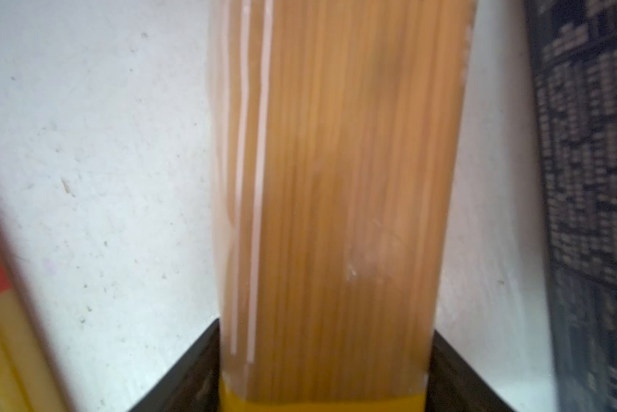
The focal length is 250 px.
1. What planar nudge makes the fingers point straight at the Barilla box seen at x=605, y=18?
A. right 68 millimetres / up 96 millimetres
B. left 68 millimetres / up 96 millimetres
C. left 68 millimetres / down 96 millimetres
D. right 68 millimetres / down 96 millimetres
A
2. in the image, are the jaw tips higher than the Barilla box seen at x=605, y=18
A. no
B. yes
A
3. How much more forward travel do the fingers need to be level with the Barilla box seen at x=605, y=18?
8 millimetres.
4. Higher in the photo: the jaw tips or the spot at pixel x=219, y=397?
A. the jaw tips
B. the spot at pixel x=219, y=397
A
